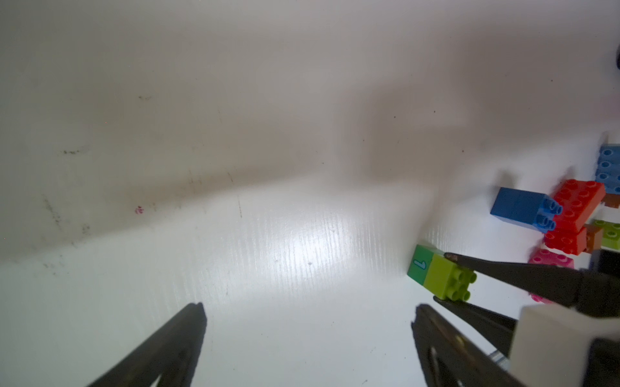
If you scatter-plot the objects' pixel coordinates on matplotlib's default y-up axes without inverting them, which of the lime-on-green brick near column 449, row 280 or the blue brick near column 526, row 208 is plotted lower?
Answer: the blue brick
If the blue brick near column 526, row 208 gets towed away from the middle of the image, which side goes first, left or right?
Answer: right
